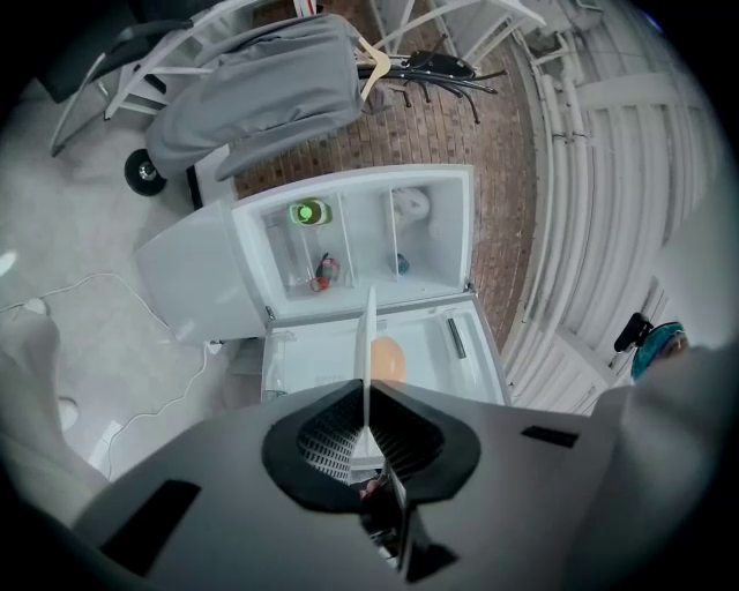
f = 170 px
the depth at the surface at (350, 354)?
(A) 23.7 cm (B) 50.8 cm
B
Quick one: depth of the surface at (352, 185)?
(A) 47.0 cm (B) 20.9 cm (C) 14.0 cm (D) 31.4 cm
A
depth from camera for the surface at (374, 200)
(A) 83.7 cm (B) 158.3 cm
A
